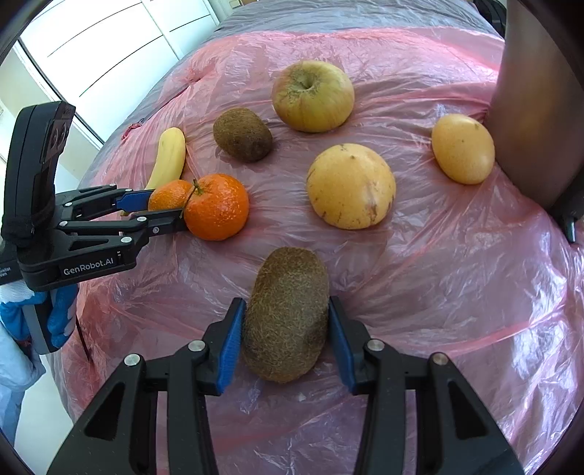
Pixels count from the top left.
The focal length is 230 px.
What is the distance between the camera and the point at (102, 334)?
Around 5.1 inches
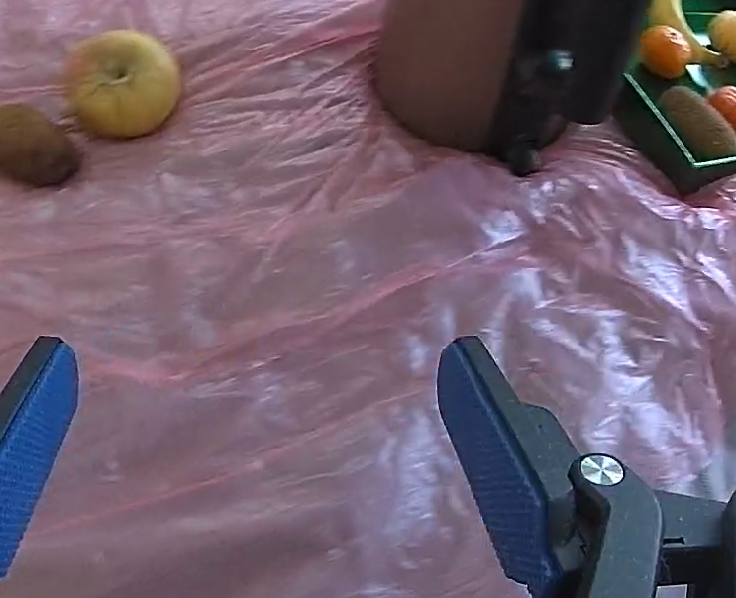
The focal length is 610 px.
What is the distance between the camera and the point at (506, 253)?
Around 12.1 inches
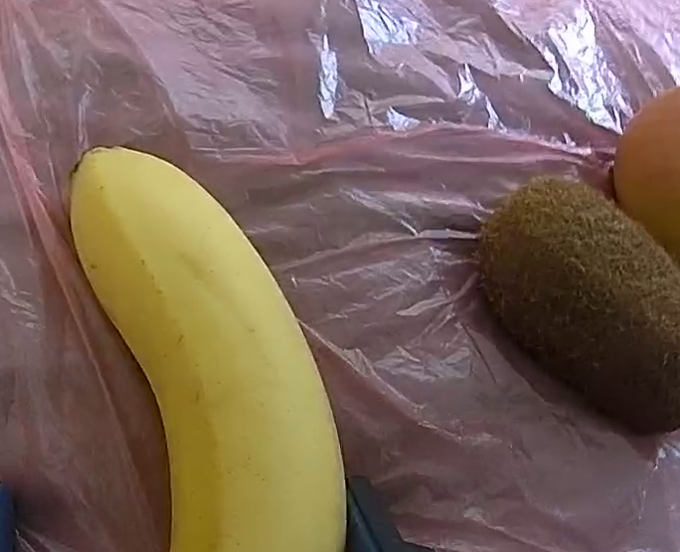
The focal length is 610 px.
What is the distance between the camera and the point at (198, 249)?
Around 4.3 inches
